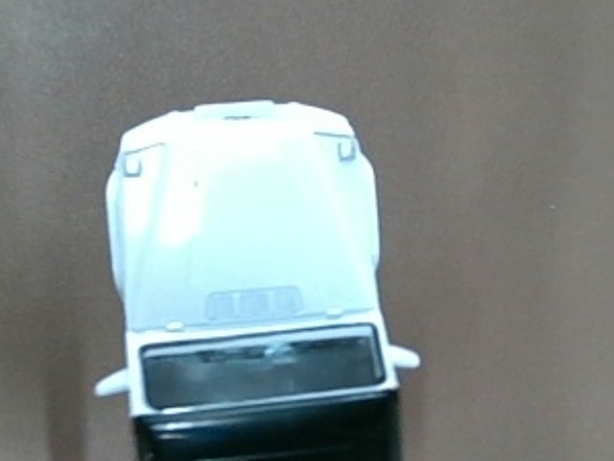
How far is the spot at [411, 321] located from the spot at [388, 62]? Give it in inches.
Approximately 2.3 in
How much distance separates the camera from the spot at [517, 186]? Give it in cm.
Approximately 18.1 cm
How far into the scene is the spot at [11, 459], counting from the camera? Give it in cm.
Approximately 16.6 cm
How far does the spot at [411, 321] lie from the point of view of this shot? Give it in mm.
Approximately 178 mm
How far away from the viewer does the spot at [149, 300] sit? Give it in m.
Approximately 0.134 m
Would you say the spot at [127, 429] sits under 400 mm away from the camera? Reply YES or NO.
YES
